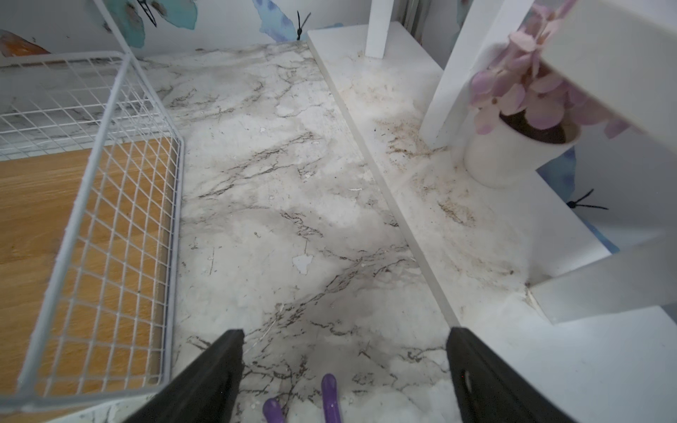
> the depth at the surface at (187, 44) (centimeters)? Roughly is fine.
Roughly 34cm from the viewpoint.
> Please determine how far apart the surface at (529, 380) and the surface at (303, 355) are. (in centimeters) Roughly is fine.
That's roughly 14cm.
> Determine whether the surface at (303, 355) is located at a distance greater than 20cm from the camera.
no
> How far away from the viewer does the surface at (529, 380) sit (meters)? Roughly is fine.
Its depth is about 0.15m.
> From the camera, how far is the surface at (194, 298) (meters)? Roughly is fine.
Estimated at 0.17m.
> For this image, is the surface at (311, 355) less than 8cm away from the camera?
no
